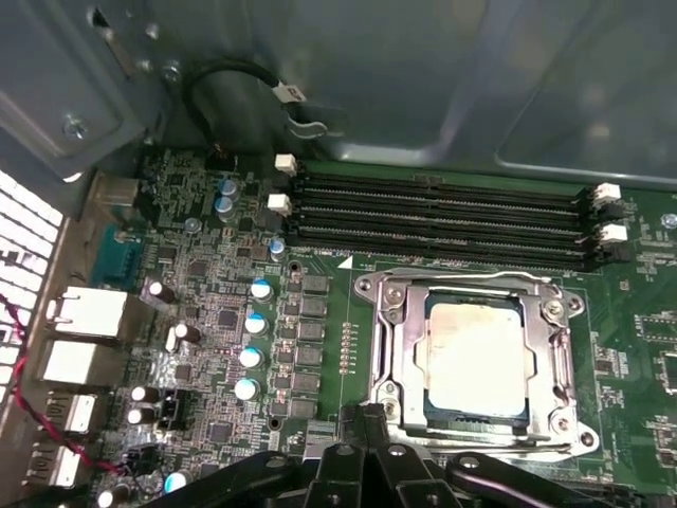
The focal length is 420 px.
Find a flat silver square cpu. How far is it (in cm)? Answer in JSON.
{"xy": [476, 359], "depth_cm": 17.2}
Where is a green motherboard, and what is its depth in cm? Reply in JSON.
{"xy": [635, 307], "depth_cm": 18.9}
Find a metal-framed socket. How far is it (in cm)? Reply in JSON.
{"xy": [388, 319], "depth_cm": 18.0}
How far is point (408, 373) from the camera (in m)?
0.171
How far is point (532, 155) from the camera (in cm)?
19.6
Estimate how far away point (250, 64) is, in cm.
15.7
